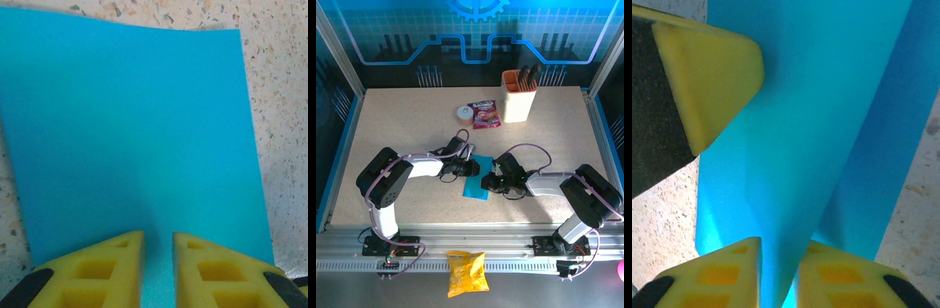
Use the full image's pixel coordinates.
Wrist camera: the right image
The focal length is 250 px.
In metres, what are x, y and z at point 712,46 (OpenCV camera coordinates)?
(-0.020, -0.029, 0.066)

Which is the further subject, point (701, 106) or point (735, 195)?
point (735, 195)

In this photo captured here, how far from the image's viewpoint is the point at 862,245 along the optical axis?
0.084 metres

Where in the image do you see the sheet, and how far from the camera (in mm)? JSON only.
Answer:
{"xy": [823, 127], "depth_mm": 86}

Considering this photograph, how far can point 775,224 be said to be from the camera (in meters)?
0.107

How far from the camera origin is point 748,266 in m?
0.069

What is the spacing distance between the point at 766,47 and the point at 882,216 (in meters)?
0.073

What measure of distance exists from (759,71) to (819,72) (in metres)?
0.020

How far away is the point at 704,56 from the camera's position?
0.064 m

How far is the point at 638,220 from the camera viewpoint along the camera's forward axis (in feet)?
0.723

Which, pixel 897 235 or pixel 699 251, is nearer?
pixel 897 235

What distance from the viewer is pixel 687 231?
16.2 centimetres

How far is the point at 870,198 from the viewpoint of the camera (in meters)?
0.080

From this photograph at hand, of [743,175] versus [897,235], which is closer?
[897,235]

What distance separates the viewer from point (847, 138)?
8.1 centimetres

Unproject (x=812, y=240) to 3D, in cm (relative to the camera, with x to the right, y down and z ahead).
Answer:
(0.9, 3.0, 8.7)

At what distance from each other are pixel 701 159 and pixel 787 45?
7.8 cm

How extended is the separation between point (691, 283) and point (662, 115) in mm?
43
